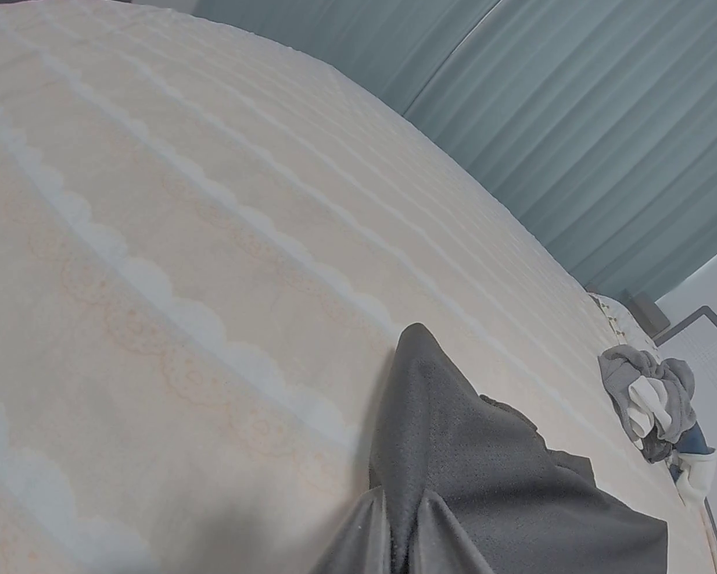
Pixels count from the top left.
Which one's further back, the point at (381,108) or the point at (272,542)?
Checking the point at (381,108) against the point at (272,542), the farther from the camera turns out to be the point at (381,108).
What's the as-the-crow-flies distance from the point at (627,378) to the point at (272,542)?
The segment joining the point at (627,378) and the point at (272,542) has a length of 55.9 centimeters.
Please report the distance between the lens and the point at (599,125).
The z-distance from the camera to the point at (599,125) is 108.5 centimeters.
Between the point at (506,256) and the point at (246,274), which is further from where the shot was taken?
For the point at (246,274) versus the point at (506,256), the deeper object is the point at (506,256).
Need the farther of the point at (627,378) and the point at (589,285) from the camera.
Of the point at (627,378) and the point at (589,285), the one with the larger depth is the point at (589,285).
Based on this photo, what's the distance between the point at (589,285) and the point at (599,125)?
distance from the point at (589,285) to the point at (599,125) is roughly 83.9 centimeters
